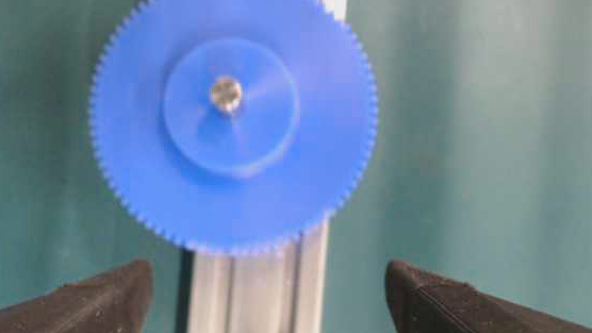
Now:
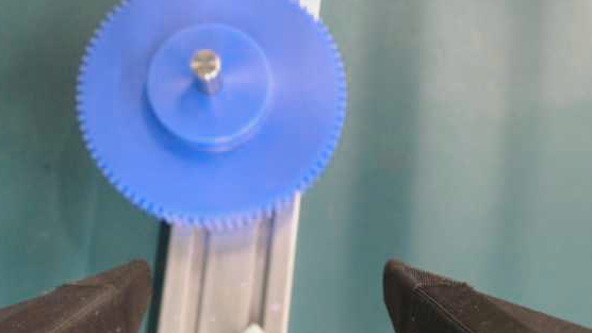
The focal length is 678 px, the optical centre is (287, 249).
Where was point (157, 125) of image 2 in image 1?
[175, 149]
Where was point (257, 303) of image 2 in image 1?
[286, 328]
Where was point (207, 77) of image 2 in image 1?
[228, 106]
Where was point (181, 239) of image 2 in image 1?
[205, 263]
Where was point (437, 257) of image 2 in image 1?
[471, 269]
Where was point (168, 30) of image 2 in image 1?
[183, 42]
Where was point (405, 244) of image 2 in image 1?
[437, 255]
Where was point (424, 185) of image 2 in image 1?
[458, 191]
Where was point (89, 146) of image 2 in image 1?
[106, 174]
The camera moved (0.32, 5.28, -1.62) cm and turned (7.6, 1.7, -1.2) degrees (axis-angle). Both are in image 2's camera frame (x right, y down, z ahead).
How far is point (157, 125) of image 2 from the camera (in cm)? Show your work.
In image 1: (175, 149)
Lens distortion: small
Corrected for the turn = (175, 149) rotated by (-7.6, -1.7, 1.2) degrees = (157, 237)
Disparity in y = 237 - 125 = 112 px
Pixels from centre = 237 - 249 = -12 px
Depth = (focal length * move down - pixels from centre * move ahead) / disparity = (678 * 5.28 - (-12) * (-1.62)) / 112 = (3579.84 - 19.44) / 112 = 3560.4 / 112 = 31.8 cm
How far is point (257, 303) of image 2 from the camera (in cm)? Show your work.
In image 1: (286, 328)
Lens distortion: small
Corrected for the turn = (286, 328) rotated by (-7.6, -1.7, 1.2) degrees = (263, 421)
Disparity in y = 421 - 303 = 118 px
Pixels from centre = 421 - 249 = 172 px
Depth = (focal length * move down - pixels from centre * move ahead) / disparity = (678 * 5.28 - 172 * (-1.62)) / 118 = (3579.84 - (-278.64)) / 118 = 3858.48 / 118 = 32.7 cm
